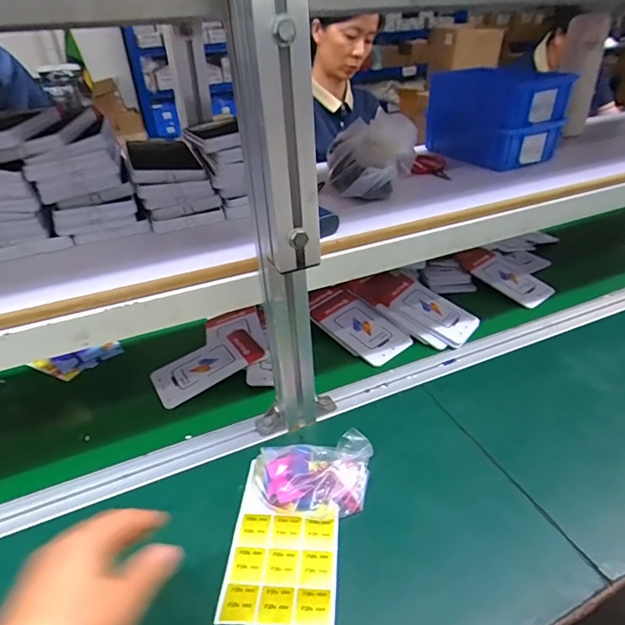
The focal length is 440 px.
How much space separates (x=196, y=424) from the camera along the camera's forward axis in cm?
60.0

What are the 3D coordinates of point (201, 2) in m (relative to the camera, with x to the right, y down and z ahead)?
(-0.090, -0.253, 0.362)

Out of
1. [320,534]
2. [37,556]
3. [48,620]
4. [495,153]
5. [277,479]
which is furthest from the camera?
[495,153]

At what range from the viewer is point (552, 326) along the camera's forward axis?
28.40 inches

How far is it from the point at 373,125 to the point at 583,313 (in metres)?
0.48

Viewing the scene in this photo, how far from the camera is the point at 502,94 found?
63.9 centimetres

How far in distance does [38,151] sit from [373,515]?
52.1 cm

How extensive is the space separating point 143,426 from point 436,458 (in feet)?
1.25

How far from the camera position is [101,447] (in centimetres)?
58.0

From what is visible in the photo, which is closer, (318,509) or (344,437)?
(318,509)

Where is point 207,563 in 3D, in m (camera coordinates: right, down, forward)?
(-0.101, 0.241, 0.426)

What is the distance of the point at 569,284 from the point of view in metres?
1.13

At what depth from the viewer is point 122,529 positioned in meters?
0.32

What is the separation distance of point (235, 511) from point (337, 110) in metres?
1.11

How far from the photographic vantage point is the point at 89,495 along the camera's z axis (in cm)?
50.5

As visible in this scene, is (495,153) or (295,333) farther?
(495,153)

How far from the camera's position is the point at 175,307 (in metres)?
0.47

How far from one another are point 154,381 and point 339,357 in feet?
0.92

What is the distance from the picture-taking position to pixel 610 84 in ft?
4.93

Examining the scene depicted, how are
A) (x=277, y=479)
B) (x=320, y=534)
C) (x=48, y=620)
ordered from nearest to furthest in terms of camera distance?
(x=48, y=620), (x=320, y=534), (x=277, y=479)

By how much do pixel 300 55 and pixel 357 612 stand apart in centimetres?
45.2

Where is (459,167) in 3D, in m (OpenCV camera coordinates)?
(0.223, -0.220, 0.673)

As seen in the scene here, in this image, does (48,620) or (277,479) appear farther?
(277,479)
